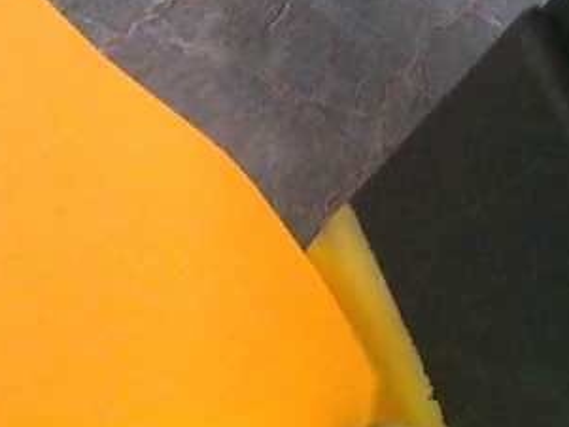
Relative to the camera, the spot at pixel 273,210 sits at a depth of fifteen centimetres.
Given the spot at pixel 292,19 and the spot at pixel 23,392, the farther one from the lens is the spot at pixel 292,19.
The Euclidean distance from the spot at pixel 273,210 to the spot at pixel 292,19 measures four centimetres.
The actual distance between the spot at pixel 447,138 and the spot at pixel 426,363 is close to three centimetres.
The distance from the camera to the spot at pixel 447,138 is nine centimetres.
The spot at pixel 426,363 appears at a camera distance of nine centimetres.
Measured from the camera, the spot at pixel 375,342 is ten centimetres away.
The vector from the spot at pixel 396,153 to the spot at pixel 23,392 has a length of eight centimetres.
